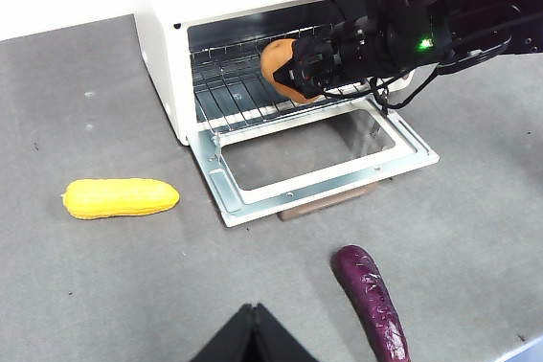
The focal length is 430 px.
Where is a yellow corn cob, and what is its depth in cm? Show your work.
Location: (88, 198)
Endpoints: (62, 199), (178, 197)
Apparent size = √((178 - 62)² + (199 - 197)²) = 116 px
Physical size ≈ 13.5 cm
Depth = focal length × physical size / apparent size = 430 × 13.5 / 116 = 50.0 cm
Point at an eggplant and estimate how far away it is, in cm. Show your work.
Location: (354, 268)
Endpoints: (364, 328), (396, 312)
Apparent size = √((396 - 364)² + (328 - 312)²) = 36 px
Physical size ≈ 3.7 cm
Depth = focal length × physical size / apparent size = 430 × 3.7 / 36 = 44.2 cm
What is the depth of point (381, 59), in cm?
42.7
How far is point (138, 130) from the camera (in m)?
0.634
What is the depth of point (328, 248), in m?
0.532
